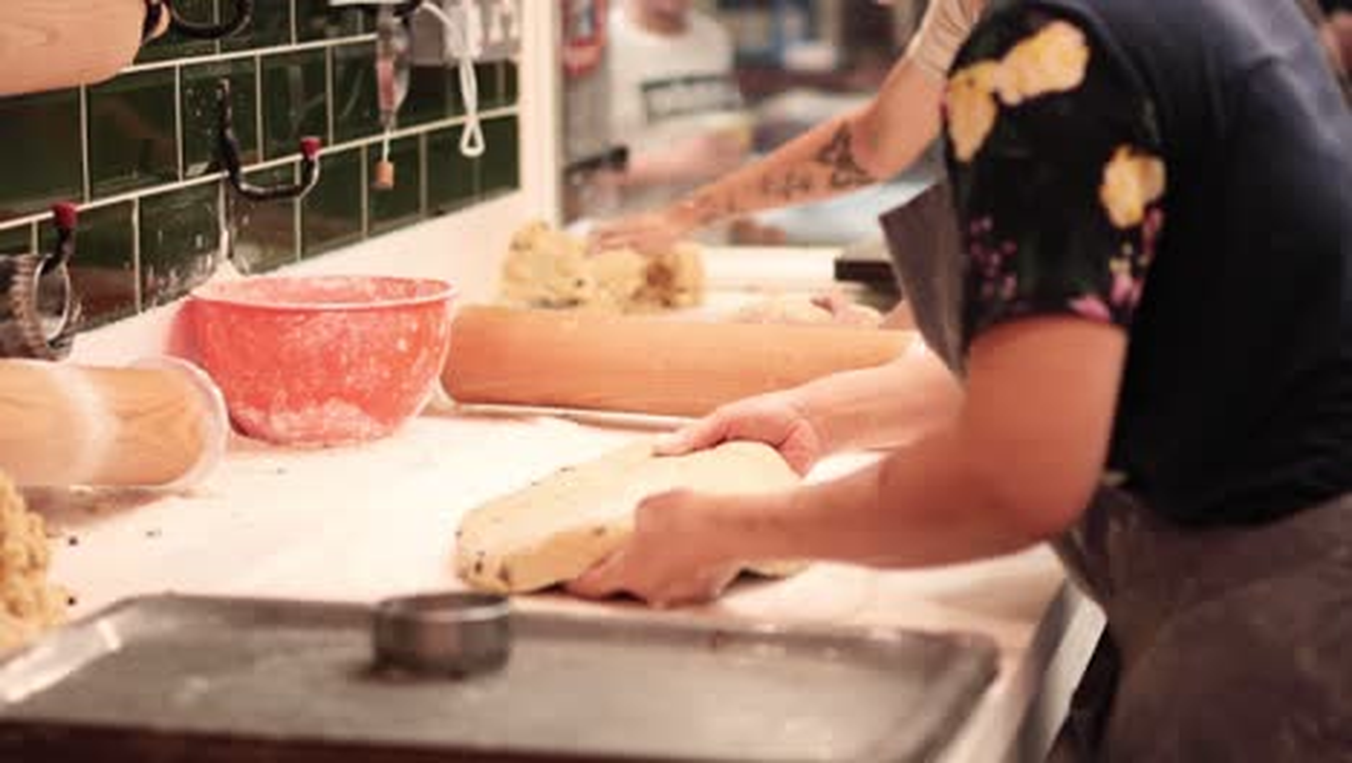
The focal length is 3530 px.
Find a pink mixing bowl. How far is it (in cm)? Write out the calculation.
Position in the image: (322, 354)
Opposite edges: (200, 354), (449, 348)
Apparent size = √((449 − 200)² + (354 − 348)²) = 249 px
Actual size ≈ 21.2 cm
Depth = focal length × actual size / apparent size = 3530 × 21.2 / 249 = 300.5 cm
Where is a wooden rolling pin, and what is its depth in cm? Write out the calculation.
Position in the image: (645, 359)
Opposite edges: (449, 359), (899, 354)
Apparent size = √((899 − 449)² + (359 − 354)²) = 450 px
Actual size ≈ 40.8 cm
Depth = focal length × actual size / apparent size = 3530 × 40.8 / 450 = 320.1 cm
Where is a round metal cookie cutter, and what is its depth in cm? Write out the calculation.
Position in the image: (443, 634)
Opposite edges: (374, 637), (509, 631)
Apparent size = √((509 − 374)² + (637 − 631)²) = 135 px
Actual size ≈ 8.8 cm
Depth = focal length × actual size / apparent size = 3530 × 8.8 / 135 = 230.1 cm
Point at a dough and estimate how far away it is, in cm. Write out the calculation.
Position in the image: (599, 513)
Opposite edges: (457, 556), (781, 458)
Apparent size = √((781 − 457)² + (556 − 458)²) = 338 px
Actual size ≈ 25.2 cm
Depth = focal length × actual size / apparent size = 3530 × 25.2 / 338 = 263.2 cm
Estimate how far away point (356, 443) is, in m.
3.06
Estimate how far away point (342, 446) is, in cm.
304.7
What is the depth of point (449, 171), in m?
3.74
